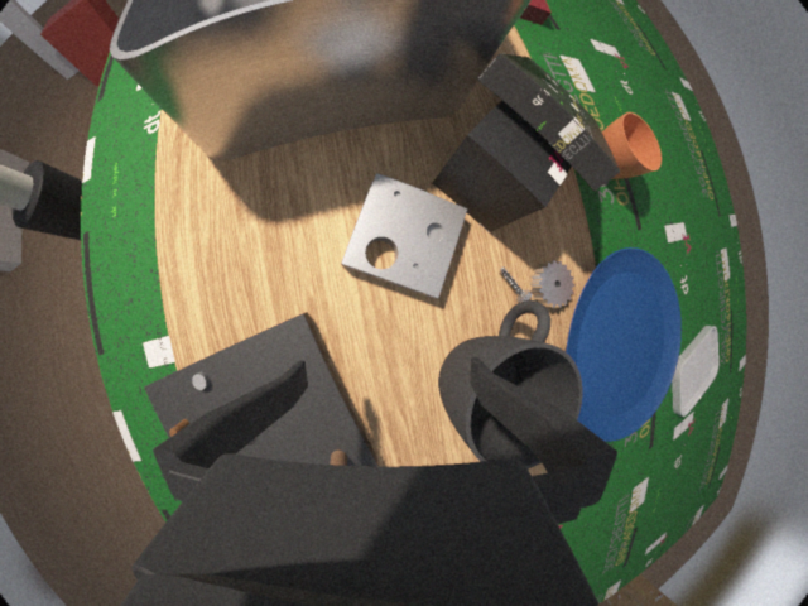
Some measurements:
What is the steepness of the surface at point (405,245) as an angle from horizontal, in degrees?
0
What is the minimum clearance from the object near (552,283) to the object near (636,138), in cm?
12.6
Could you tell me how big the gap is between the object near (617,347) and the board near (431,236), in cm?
13.2
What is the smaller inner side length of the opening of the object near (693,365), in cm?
9.1
